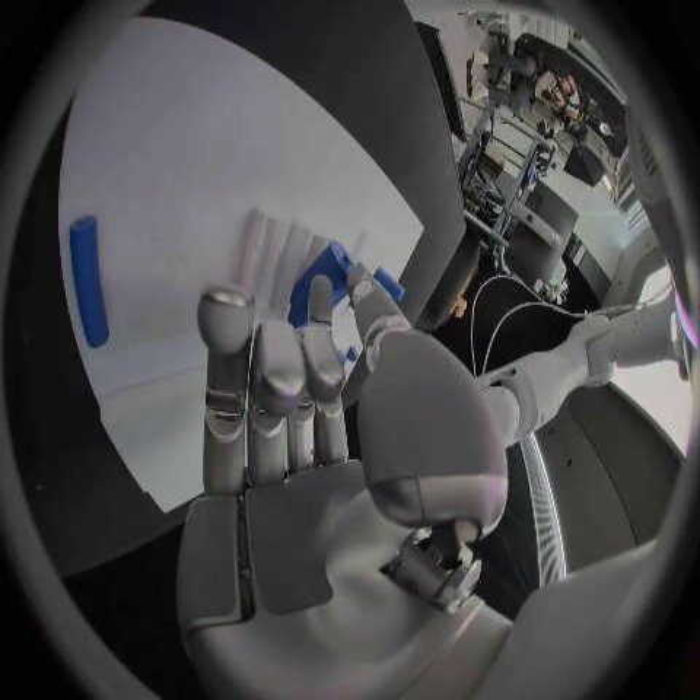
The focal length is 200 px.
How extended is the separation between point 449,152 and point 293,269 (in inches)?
11.38

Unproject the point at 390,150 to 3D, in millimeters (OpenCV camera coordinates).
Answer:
(45, -156, 152)

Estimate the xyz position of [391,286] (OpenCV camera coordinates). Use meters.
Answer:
(0.056, -0.061, 0.226)

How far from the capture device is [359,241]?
0.191 meters

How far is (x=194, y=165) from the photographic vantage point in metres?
0.062

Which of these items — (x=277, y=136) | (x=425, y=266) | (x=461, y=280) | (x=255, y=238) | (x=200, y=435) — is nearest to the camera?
(x=277, y=136)

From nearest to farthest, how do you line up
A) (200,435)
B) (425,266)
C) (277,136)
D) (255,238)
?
(277,136) < (255,238) < (200,435) < (425,266)

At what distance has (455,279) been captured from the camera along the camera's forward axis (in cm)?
128.2

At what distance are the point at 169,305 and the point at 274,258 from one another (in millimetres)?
76

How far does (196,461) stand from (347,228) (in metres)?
0.264

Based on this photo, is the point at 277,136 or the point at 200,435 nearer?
the point at 277,136

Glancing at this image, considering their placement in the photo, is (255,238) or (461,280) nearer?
(255,238)

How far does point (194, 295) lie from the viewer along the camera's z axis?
0.100 metres

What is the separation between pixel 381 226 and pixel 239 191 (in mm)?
159

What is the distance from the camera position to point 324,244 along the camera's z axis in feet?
0.522

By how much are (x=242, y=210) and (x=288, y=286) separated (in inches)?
2.63

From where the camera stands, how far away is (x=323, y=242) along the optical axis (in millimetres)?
157

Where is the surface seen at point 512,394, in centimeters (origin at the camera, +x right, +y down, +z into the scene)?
(27.3, 5.8, 24.7)

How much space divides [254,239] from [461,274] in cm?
153.3

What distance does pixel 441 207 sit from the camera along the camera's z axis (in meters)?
0.307

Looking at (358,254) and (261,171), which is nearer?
(261,171)

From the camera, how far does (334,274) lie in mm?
139

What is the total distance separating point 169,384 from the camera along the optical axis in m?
0.110
